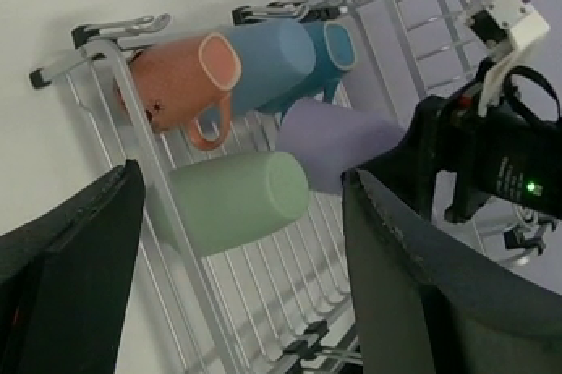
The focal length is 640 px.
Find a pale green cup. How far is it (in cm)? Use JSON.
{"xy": [234, 198], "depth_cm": 46.3}
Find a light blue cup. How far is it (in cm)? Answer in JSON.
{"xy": [331, 39], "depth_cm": 59.6}
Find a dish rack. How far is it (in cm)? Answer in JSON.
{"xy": [253, 314], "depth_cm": 62.3}
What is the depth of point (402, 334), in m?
0.089
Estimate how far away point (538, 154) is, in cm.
39.9
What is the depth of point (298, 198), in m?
0.477
